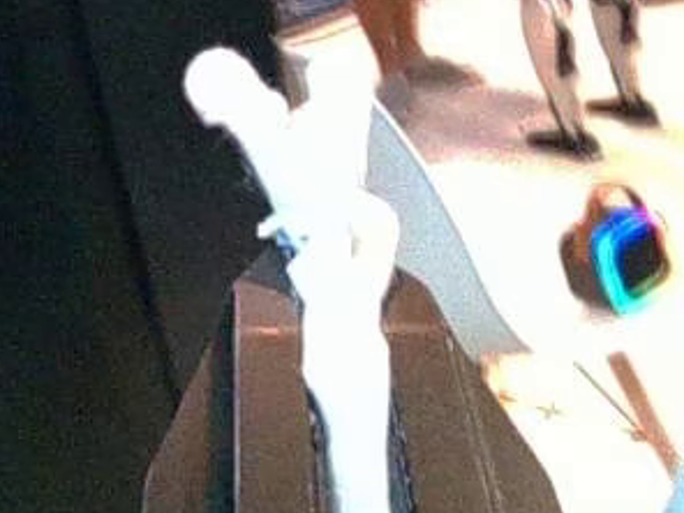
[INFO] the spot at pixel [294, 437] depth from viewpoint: 7.7 cm
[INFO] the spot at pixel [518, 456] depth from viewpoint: 7.9 cm
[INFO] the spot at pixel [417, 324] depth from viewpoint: 8.9 cm
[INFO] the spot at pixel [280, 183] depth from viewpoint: 9.9 cm
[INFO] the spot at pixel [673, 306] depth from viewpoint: 95.4 cm
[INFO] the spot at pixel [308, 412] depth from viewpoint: 8.0 cm
